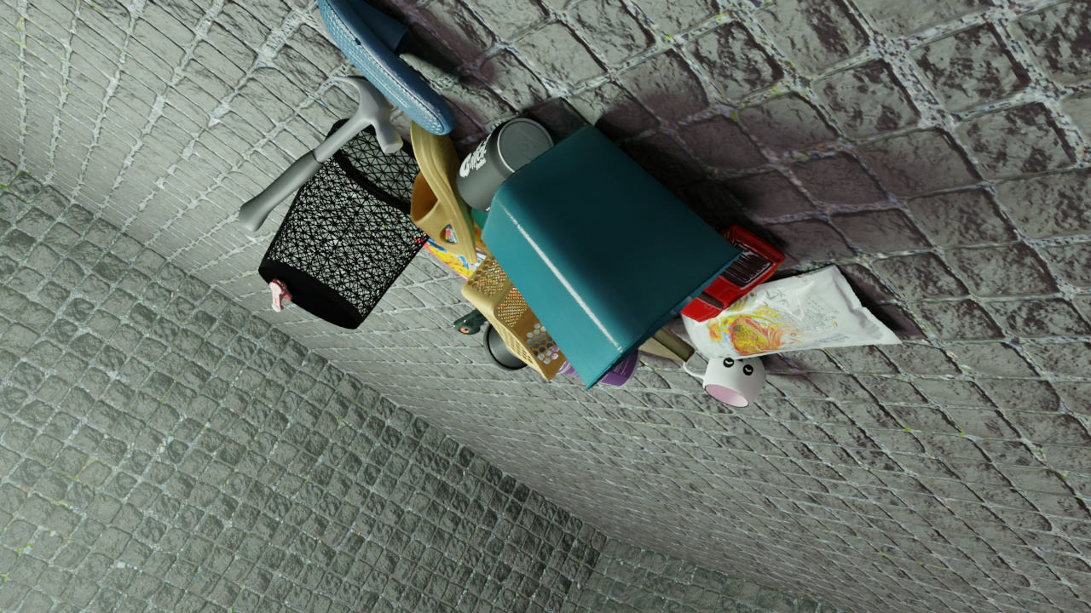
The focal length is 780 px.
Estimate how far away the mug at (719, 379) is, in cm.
119.7
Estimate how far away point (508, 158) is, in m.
0.92
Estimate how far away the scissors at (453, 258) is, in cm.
123.9
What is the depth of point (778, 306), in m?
0.99
